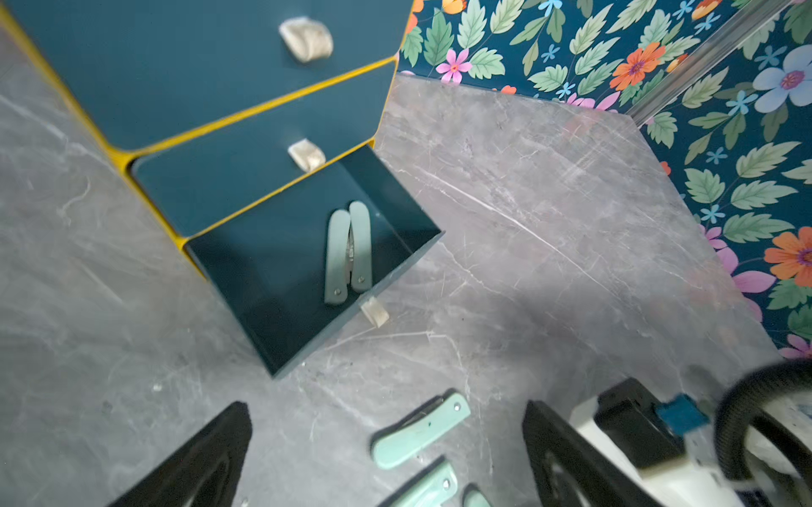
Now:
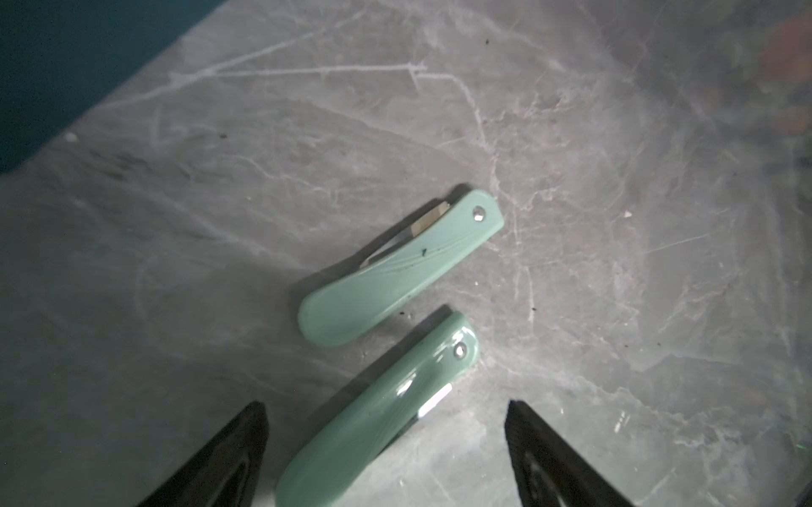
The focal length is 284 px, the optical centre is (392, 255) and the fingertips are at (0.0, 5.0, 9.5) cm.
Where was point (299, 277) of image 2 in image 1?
[373, 430]
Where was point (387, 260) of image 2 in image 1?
[412, 426]
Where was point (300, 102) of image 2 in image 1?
[381, 349]
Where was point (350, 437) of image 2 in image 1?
out of view
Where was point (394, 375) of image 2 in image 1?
[411, 492]
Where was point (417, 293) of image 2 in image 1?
[426, 446]
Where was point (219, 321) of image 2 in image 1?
[338, 448]
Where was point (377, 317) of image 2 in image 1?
[406, 456]
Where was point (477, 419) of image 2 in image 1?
out of view
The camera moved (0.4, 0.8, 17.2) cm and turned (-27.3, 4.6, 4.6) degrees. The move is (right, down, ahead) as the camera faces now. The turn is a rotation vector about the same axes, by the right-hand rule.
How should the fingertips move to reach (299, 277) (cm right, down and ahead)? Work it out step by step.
Same point in image 1: (373, 430)
Lens distortion: small
With the camera's turn undone = (373, 430) rotated by (27.3, -4.6, -4.6) degrees = (361, 279)
Shift in x = 361 − 299 = 62 px
Pixels from centre = 361 − 392 = -31 px
Depth = (focal length × move right − pixels from centre × move ahead) / shift = (284 × 0.4 − (-31) × 17.2) / 62 = (113.6 − (-533.2)) / 62 = 646.8 / 62 = 10.4 cm
Right of the camera = (x − centre x) × depth / focal length = (299 − 392) × 10.4 / 284 = -3.4 cm
Down from the camera = (y − centre y) × depth / focal length = (277 − 255) × 10.4 / 284 = 0.8 cm
Offset = (right, down, depth) − fingertips = (-3.4, 0.8, 10.4) − (0.0, 5.0, 9.5) = (-3.4, -4.2, 0.9) cm
Between the fingers? no
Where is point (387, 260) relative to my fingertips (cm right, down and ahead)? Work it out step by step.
Same point in image 1: (412, 426)
Lens distortion: small, but non-square pixels can throw off triangulation
Depth by eye ≈ 11.3 cm
Right of the camera = (x − centre x) × depth / focal length = (387 − 392) × 11.3 / 284 = -0.2 cm
Down from the camera = (y − centre y) × depth / focal length = (260 − 255) × 11.3 / 284 = 0.2 cm
Offset = (right, down, depth) − fingertips = (-0.2, 0.2, 11.3) − (0.0, 5.0, 9.5) = (-0.2, -4.8, 1.8) cm
Between the fingers? no
